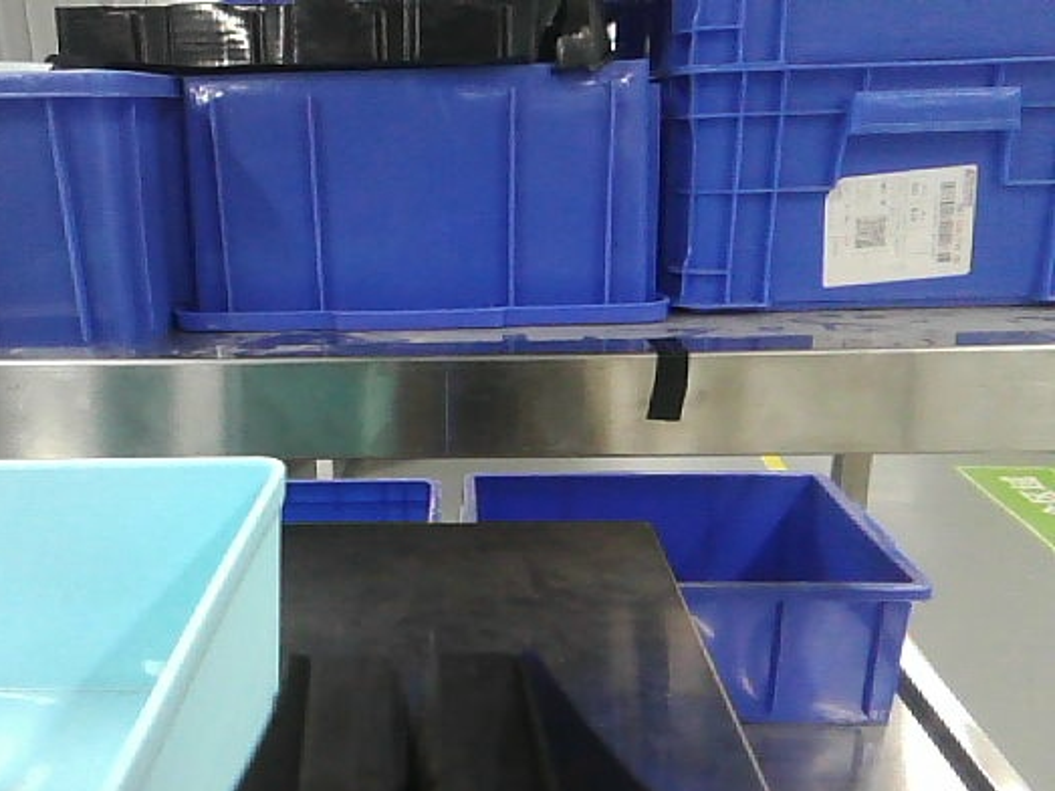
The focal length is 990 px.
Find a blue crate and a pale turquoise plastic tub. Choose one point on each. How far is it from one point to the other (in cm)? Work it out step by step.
Blue crate: pixel (460, 196), depth ≈ 70.0 cm
Pale turquoise plastic tub: pixel (57, 626), depth ≈ 40.9 cm
Difference in the image plane ≈ 30.9 cm
Depth difference = 70.0 - 40.9 = 29.1 cm
Straight-line distance = √(difference in the image plane² + depth difference²) = √(30.9² + 29.1²) = 42.4 cm
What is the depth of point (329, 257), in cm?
71.4
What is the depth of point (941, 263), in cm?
69.7
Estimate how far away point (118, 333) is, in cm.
62.7
